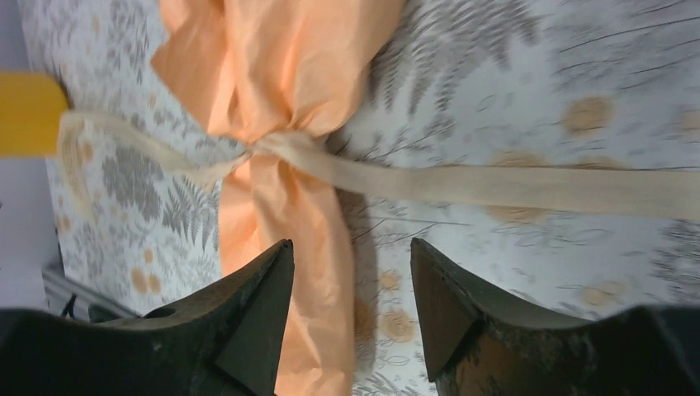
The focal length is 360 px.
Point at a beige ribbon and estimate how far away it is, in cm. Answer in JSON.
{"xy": [635, 193], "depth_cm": 19.2}
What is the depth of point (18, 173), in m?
0.650
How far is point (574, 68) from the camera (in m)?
0.196
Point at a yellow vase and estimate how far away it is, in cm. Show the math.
Position in the image: (32, 98)
Edge pixels: (33, 73), (33, 155)
Apparent size = 155 - 73 = 82 px
Actual size ~ 11.3 cm
Distance from the camera = focal length * actual size / apparent size = 360 * 11.3 / 82 = 49.6 cm
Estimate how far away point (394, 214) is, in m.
0.272
